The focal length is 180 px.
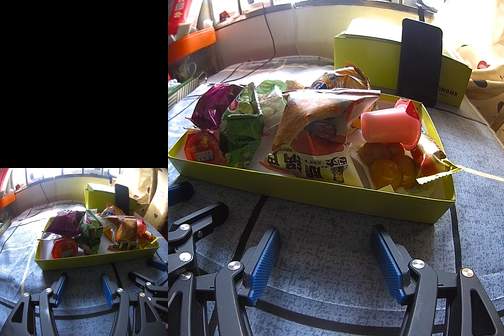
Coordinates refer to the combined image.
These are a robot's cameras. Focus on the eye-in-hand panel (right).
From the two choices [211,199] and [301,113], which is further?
[211,199]

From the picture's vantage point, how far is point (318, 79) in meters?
0.174

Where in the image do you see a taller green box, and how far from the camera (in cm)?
(368, 57), 27.9 cm

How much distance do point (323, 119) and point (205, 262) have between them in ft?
0.455

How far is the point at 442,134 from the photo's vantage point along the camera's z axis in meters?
0.214

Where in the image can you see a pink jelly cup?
(388, 127)

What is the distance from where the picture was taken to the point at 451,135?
0.214 m

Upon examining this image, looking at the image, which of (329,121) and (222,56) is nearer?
(329,121)

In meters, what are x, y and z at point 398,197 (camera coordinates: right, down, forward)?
(0.039, 0.018, 0.108)

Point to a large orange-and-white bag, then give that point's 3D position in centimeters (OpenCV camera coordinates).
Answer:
[313, 141], at (-1.4, -1.6, 11.1)

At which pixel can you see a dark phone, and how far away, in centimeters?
(421, 63), 24.5 centimeters

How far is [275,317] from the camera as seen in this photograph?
78 millimetres

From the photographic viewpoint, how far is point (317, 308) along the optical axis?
0.085 m

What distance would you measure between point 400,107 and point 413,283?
130 mm

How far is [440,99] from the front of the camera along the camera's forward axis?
0.300m

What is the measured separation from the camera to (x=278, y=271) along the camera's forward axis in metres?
0.100

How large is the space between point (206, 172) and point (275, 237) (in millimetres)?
96

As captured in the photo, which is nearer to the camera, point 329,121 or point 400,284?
point 400,284

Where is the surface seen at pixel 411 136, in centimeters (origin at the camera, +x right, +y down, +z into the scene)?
(6.1, -2.6, 13.5)

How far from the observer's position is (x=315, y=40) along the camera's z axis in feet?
1.578

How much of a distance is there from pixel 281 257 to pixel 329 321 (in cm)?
5.4
